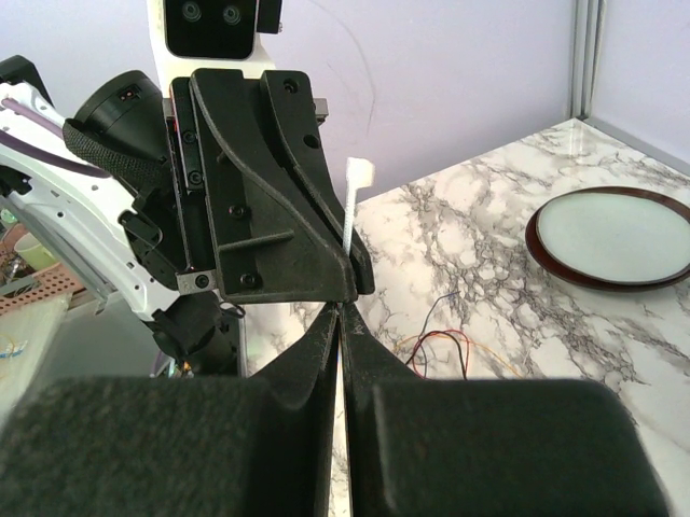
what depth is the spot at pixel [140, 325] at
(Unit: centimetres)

72.4 centimetres.

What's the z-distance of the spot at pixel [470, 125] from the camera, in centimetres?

81.8 centimetres.

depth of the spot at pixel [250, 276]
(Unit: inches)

6.6 inches.

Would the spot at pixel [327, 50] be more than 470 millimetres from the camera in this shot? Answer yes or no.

Yes.

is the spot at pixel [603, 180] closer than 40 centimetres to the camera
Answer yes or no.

No.

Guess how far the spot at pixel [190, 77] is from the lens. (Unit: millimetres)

170 millimetres.

